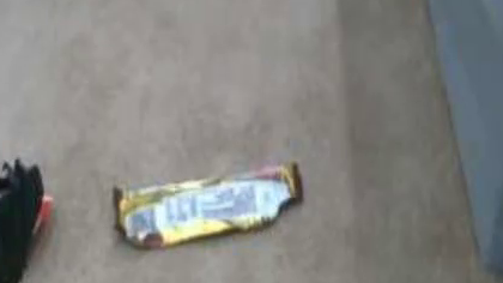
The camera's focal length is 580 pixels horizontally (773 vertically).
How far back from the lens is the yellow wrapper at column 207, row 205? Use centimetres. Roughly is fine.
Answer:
63 centimetres
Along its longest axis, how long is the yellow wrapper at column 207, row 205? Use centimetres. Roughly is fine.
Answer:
20 centimetres
